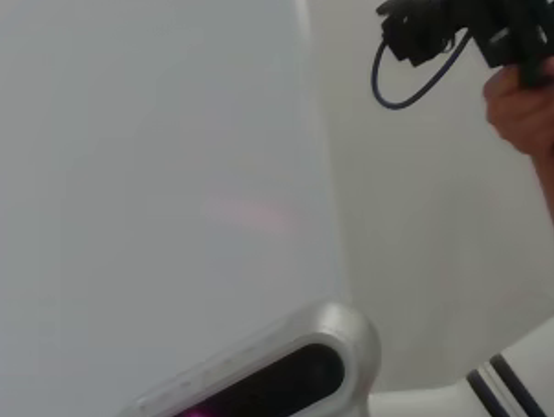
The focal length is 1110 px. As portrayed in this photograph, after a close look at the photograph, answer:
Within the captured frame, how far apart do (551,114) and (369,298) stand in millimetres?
875

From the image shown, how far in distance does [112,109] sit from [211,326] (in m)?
0.18

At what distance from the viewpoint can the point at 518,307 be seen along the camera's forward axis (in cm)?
175.3

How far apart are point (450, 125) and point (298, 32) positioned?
100.0 cm

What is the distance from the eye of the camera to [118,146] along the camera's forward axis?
2.731 ft

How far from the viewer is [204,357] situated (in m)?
0.80

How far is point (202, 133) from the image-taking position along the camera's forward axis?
826 mm

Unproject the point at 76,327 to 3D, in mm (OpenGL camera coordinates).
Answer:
(-149, -89, -818)

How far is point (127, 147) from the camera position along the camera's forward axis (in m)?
0.83

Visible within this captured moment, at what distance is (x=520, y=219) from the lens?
177.0 centimetres

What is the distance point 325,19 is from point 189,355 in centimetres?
112.6

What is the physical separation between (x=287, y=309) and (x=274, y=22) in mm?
211

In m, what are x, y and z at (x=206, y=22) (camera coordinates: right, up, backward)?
(-0.053, 0.137, -0.836)

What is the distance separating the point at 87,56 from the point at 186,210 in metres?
0.14

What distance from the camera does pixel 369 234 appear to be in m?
1.79

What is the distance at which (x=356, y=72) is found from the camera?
182.7 cm

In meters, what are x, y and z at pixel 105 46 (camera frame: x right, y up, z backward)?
(-0.129, 0.122, -0.843)

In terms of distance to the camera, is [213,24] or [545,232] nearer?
[213,24]

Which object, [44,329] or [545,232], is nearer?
[44,329]

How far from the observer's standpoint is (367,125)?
1.81 meters
